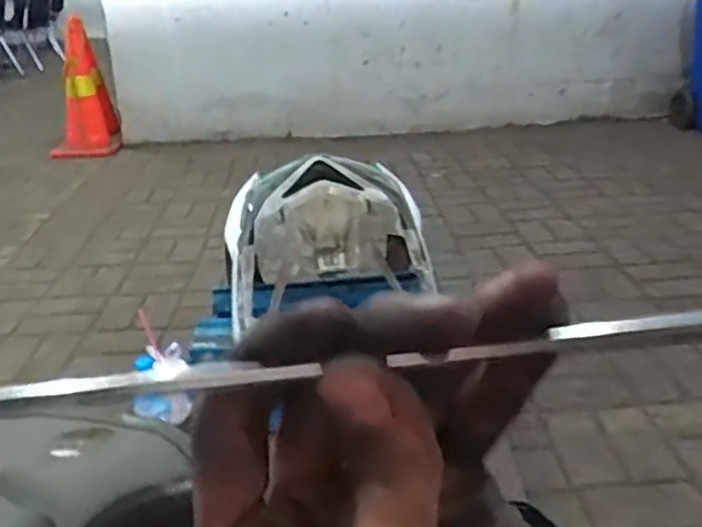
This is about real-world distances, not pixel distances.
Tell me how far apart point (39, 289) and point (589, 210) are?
2.000 m

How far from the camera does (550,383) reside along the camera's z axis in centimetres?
154.5

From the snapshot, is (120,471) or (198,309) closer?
(120,471)

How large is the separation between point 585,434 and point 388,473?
4.287 feet

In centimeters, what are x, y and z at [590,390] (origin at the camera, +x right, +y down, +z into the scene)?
(54.4, 28.8, 158.4)

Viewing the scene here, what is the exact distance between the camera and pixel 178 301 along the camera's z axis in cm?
195.3

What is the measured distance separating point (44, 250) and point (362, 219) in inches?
52.19

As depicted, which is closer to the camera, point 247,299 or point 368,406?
point 368,406

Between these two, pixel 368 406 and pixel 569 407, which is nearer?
pixel 368 406

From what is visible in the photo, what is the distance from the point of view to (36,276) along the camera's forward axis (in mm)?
2222

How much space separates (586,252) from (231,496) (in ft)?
7.508

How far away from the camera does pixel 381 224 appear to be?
142.9 centimetres

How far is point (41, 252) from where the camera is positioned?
7.335ft

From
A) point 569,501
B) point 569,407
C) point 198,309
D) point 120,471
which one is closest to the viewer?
point 120,471

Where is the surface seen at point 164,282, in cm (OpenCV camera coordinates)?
(-55.8, 5.7, 202.0)

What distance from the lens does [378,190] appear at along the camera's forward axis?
145.4 cm

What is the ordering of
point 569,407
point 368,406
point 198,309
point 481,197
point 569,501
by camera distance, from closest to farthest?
point 368,406
point 569,501
point 569,407
point 198,309
point 481,197

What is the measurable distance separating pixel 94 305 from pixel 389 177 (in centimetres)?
101.0

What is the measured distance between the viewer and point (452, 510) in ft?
0.620

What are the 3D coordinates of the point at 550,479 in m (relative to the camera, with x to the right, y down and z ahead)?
(0.372, 0.403, 1.298)

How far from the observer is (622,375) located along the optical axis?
1.597 metres

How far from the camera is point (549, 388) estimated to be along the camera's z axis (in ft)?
5.056

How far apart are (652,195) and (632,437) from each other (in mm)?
1594
